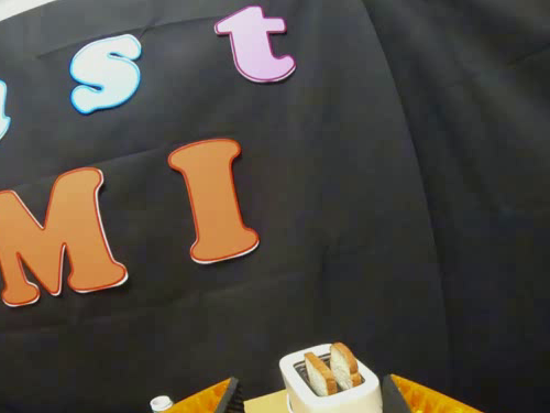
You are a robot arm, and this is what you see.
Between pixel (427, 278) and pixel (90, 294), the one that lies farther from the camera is pixel (427, 278).
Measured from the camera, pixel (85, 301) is 29.1 in away.
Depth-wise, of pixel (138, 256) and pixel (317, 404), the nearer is pixel (317, 404).
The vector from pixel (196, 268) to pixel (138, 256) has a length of 5.7 in.
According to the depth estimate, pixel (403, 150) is 36.9 in from the camera.
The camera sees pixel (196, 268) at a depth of 31.7 in.
